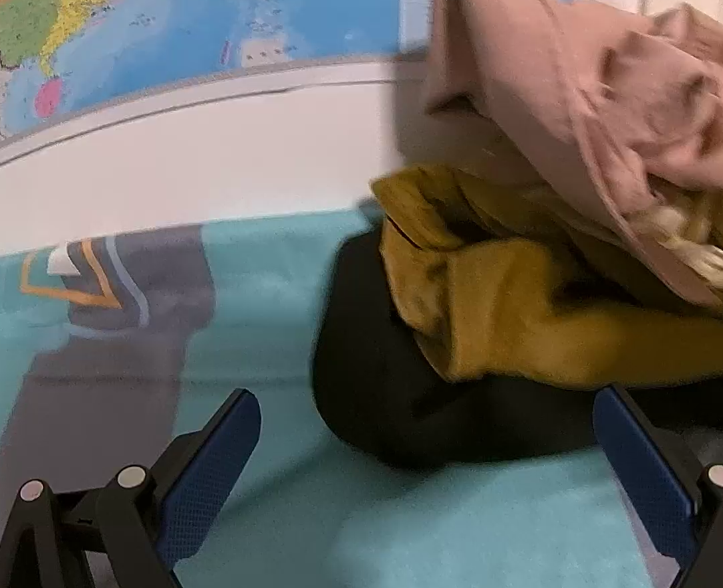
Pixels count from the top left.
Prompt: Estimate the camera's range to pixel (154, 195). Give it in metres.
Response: 0.295 m.

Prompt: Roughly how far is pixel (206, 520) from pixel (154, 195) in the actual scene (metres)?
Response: 0.284 m.

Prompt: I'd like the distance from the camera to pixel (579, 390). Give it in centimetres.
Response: 17.2 cm.

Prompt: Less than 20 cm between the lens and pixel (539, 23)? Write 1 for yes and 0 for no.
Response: 1

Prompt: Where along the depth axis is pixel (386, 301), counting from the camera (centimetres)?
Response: 22.7 cm.

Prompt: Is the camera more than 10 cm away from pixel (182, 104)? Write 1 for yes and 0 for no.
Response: 1

